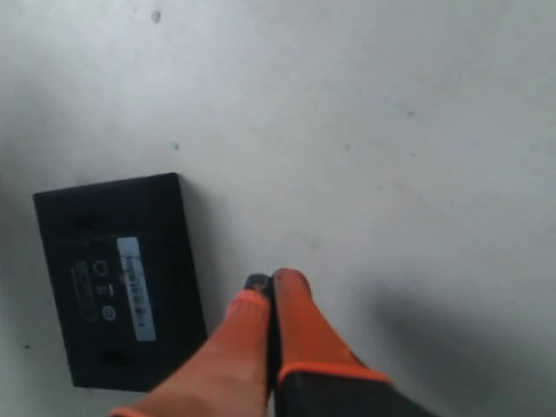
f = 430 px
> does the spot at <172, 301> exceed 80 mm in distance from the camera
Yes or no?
Yes
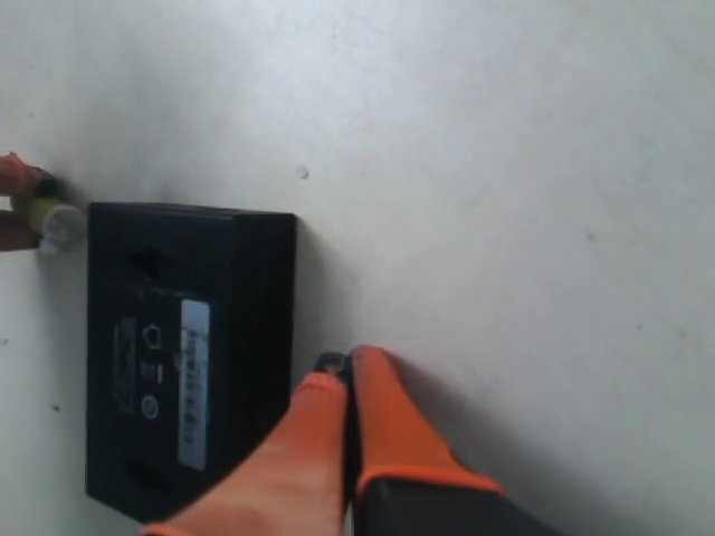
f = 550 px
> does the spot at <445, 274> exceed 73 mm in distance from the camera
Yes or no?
Yes
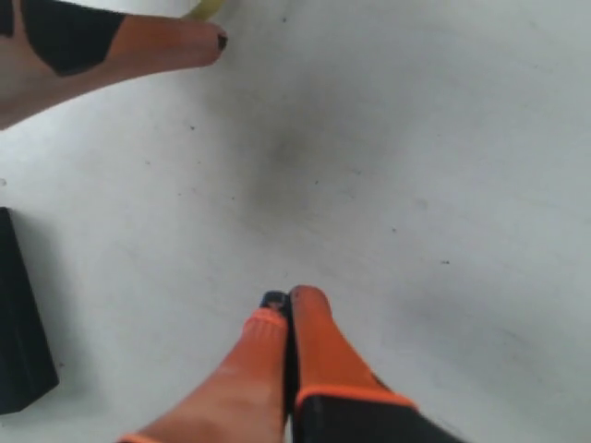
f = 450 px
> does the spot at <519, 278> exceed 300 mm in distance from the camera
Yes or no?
No
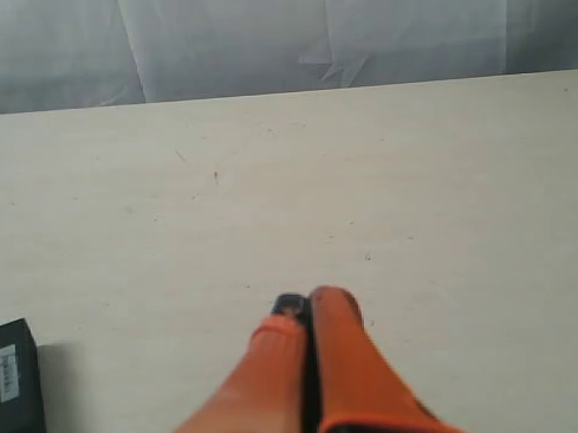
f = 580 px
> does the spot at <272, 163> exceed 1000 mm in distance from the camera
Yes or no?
No
